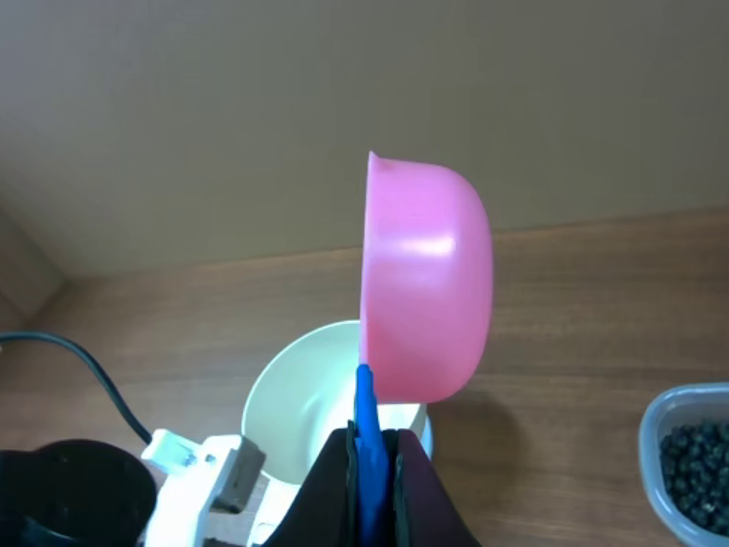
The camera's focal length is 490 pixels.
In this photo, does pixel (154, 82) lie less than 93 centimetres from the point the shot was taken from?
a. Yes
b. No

a

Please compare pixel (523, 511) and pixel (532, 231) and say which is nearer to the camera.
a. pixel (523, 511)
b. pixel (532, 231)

a

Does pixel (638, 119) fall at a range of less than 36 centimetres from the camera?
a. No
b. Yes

a

